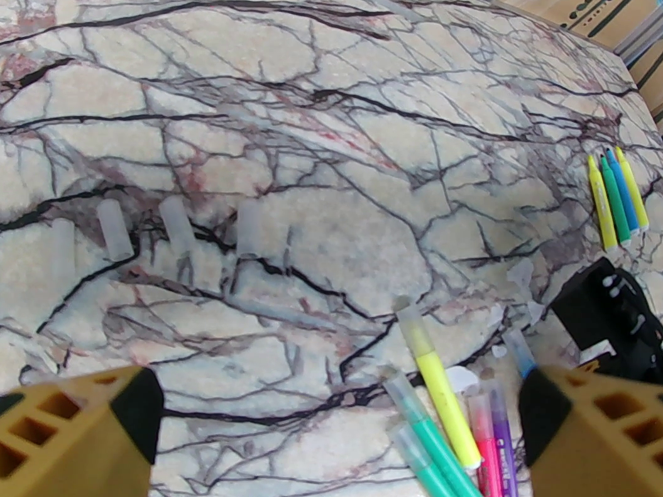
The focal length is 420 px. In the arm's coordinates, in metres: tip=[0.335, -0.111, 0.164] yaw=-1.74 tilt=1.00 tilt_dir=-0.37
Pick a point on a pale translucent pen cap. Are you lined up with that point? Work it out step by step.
Pale translucent pen cap: pixel (403, 435)
Going straight down, the gripper lands at: (241, 389)
Error right in the image ~ 0.101 m
Error up in the image ~ -0.031 m
Image right, in the arm's axes = (cos(yaw), sin(yaw)) = (cos(-1.74), sin(-1.74)) = (-0.168, -0.986)
Image up, in the arm's axes = (-sin(yaw), cos(yaw)) = (0.986, -0.168)
Move = error right * image right + error up * image up = 0.101 * (-0.168, -0.986) + (-0.031) * (0.986, -0.168) = (-0.048, -0.094) m
Goal = tip + move = (0.335, -0.111) + (-0.048, -0.094) = (0.287, -0.205) m
Distance to move = sqrt((-0.048)**2 + (-0.094)**2) = 0.106 m
Lined up (within 0.02 m)? 0.106 >= 0.02, so no
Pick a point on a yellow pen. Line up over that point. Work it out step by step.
Yellow pen: pixel (411, 323)
Going straight down, the gripper lands at: (241, 389)
Error right in the image ~ 0.110 m
Error up in the image ~ 0.045 m
Image right, in the arm's axes = (cos(yaw), sin(yaw)) = (cos(-1.74), sin(-1.74)) = (-0.168, -0.986)
Image up, in the arm's axes = (-sin(yaw), cos(yaw)) = (0.986, -0.168)
Move = error right * image right + error up * image up = 0.110 * (-0.168, -0.986) + 0.045 * (0.986, -0.168) = (0.026, -0.116) m
Goal = tip + move = (0.335, -0.111) + (0.026, -0.116) = (0.361, -0.227) m
Distance to move = sqrt(0.026**2 + (-0.116)**2) = 0.119 m
Already lined up (within 0.02 m)? 0.119 >= 0.02, so no
